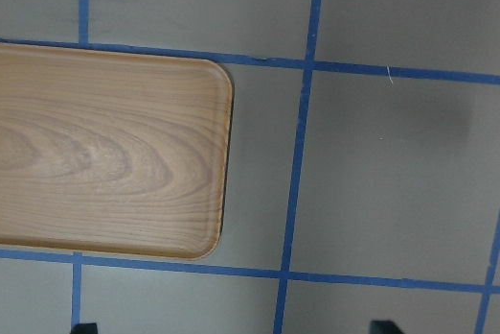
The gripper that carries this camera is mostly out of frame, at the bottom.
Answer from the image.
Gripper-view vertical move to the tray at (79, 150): up
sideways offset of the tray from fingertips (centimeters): 14.2 left
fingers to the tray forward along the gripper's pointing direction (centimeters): 33.8
